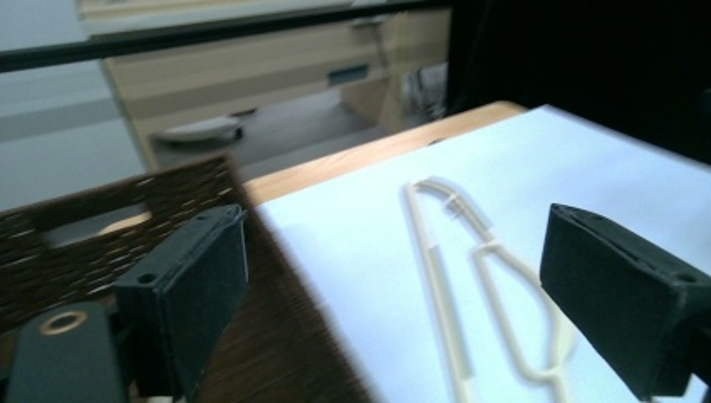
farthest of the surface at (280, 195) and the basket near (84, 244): surface at (280, 195)
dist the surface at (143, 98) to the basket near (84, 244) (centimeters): 114.9
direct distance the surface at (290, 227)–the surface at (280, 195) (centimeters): 10.0
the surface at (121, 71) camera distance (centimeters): 121.6
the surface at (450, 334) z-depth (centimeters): 33.2
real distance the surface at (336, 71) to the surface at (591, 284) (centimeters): 166.4
